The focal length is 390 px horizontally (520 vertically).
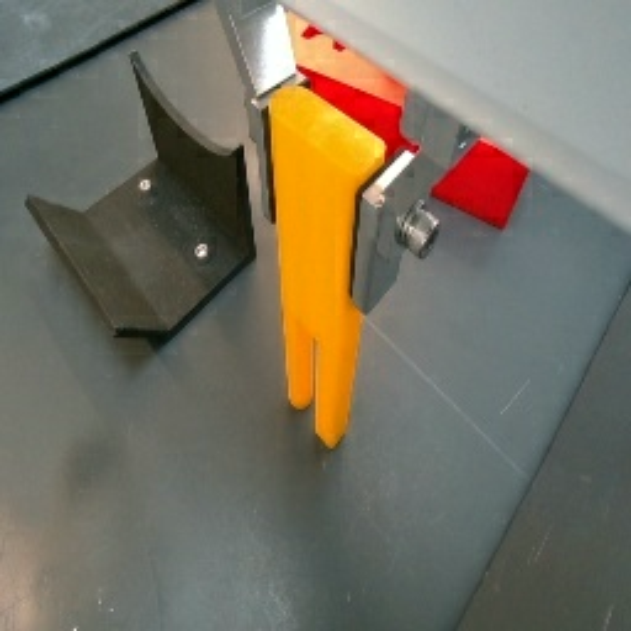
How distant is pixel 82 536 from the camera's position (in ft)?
0.68

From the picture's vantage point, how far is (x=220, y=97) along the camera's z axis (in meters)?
0.38

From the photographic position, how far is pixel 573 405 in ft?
0.75

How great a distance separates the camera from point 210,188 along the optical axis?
27.7cm

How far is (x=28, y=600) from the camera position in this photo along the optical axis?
7.58 inches

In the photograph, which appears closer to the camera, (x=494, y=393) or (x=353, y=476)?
(x=353, y=476)

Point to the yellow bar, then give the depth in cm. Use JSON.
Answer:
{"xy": [316, 272], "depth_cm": 14.6}

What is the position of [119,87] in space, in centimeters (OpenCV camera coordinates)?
(-19.1, -17.3, 38.6)

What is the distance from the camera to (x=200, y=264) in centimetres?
27.8

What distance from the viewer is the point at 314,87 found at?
0.32 metres

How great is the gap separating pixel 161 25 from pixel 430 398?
0.43m

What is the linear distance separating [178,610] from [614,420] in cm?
24.2

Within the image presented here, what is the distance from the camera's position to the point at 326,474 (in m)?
0.22

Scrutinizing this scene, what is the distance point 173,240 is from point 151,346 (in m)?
0.07

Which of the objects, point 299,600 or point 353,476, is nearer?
point 299,600

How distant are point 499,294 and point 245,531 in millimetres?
209

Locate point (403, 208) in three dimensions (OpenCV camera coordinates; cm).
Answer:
(2.7, -2.3, 11.0)

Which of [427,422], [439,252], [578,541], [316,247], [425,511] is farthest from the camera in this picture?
[439,252]
